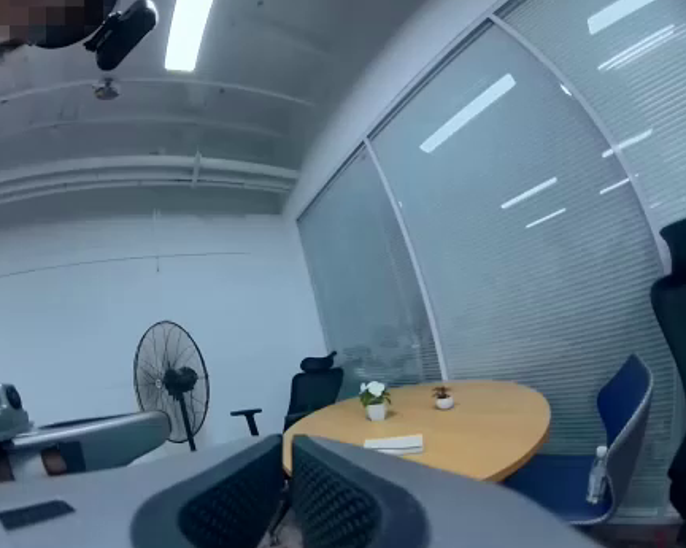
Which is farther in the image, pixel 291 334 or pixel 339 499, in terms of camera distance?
pixel 291 334

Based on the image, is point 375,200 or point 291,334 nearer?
point 375,200

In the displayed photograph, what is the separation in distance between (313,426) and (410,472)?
3.326ft

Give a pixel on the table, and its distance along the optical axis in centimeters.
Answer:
(480, 426), 58.8 centimeters

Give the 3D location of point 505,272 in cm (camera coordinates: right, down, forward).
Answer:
(76.6, -2.9, 106.0)

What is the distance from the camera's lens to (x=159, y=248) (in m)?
1.753

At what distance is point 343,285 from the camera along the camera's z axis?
195.6 cm

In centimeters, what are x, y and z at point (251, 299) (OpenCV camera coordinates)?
(-82.9, 22.0, 204.7)

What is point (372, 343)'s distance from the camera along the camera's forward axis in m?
1.713

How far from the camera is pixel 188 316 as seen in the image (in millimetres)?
1671

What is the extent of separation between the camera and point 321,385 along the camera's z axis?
5.360ft

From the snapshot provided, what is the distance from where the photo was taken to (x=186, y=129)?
207.3cm

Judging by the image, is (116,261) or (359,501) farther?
(116,261)

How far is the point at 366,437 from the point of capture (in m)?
0.688

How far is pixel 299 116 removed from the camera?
2.363 metres

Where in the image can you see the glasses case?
[396, 447]

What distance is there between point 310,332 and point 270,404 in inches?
29.43

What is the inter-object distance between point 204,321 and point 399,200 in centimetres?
174.3

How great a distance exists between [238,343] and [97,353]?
1.174m
